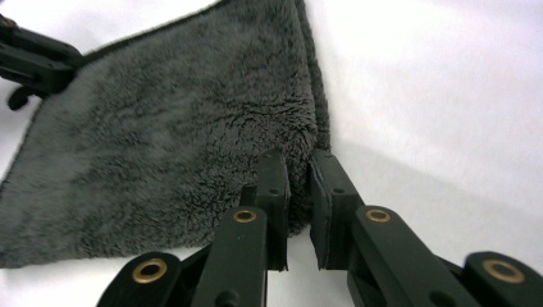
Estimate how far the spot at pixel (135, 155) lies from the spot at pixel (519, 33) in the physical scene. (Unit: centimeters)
Approximately 20.1 centimeters.
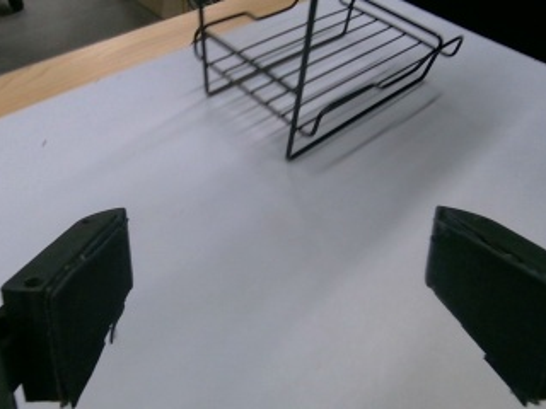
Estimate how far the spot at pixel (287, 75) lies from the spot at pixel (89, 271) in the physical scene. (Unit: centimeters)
Approximately 33.1 centimeters.
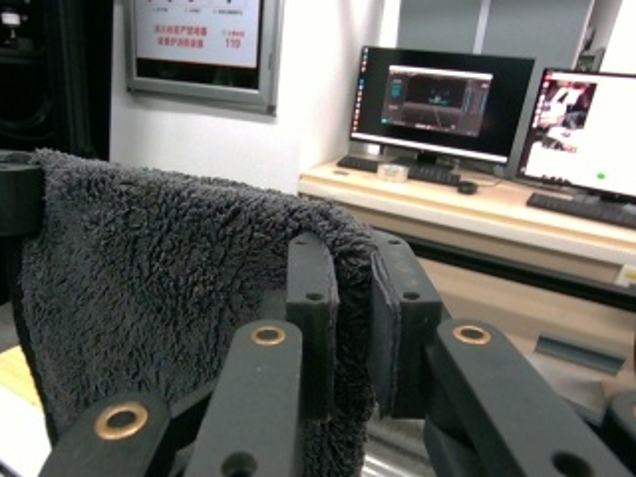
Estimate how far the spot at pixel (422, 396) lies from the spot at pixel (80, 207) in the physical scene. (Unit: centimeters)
Approximately 12.0 centimeters.
